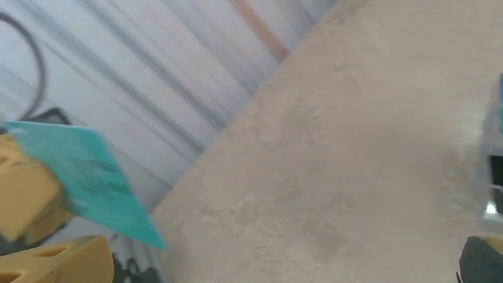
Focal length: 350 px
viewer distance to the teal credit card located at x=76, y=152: 13cm
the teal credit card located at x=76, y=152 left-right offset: 8cm left
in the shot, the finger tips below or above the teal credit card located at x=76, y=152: below
